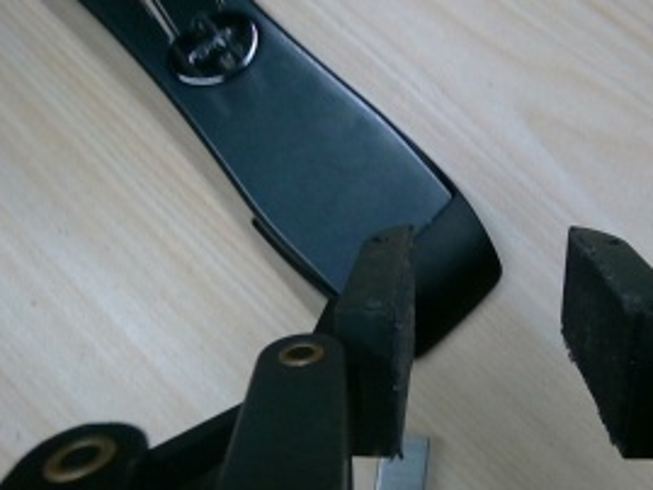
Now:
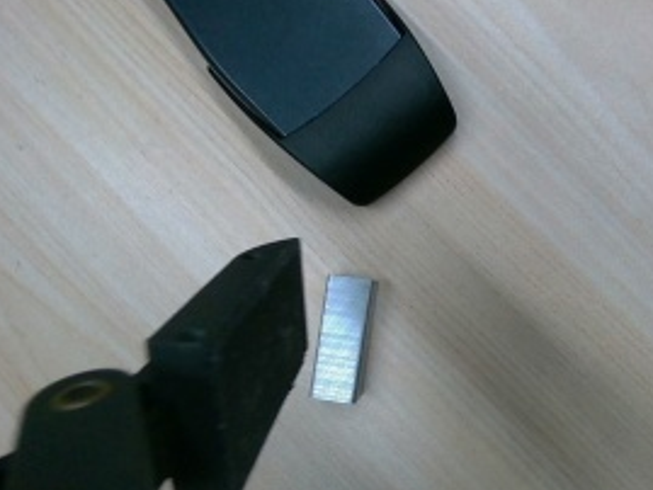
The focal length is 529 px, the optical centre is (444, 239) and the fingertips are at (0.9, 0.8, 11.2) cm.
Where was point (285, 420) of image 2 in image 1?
out of view
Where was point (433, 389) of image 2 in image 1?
out of view
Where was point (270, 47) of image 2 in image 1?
[323, 203]
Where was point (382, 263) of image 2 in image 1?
[432, 418]
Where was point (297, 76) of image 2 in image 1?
[350, 232]
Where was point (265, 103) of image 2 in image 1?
[316, 256]
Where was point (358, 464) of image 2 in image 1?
out of view
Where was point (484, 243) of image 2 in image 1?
[533, 390]
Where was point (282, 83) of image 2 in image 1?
[335, 237]
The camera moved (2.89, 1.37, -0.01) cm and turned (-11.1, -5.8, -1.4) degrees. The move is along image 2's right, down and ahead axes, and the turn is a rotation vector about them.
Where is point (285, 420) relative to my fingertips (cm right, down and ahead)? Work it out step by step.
Same point in image 1: out of view, so can't triangulate
Estimated depth ≈ 15.2 cm
Right of the camera = (x − centre x) × depth / focal length = (285 − 444) × 15.2 / 529 = -4.6 cm
Down from the camera = (y − centre y) × depth / focal length = (420 − 239) × 15.2 / 529 = 5.2 cm
From the fingertips = (right, down, depth) − fingertips = (-4.6, 5.2, 15.2) − (0.9, 0.8, 11.2) = (-5.5, 4.4, 4.0) cm
Between the fingers? no
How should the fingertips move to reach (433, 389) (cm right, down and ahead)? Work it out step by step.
Same point in image 1: out of view, so can't triangulate
Estimated depth ≈ 15.2 cm
Right of the camera = (x − centre x) × depth / focal length = (433 − 444) × 15.2 / 529 = -0.3 cm
Down from the camera = (y − centre y) × depth / focal length = (389 − 239) × 15.2 / 529 = 4.3 cm
From the fingertips = (right, down, depth) − fingertips = (-0.3, 4.3, 15.2) − (0.9, 0.8, 11.2) = (-1.2, 3.5, 4.0) cm
Between the fingers? no
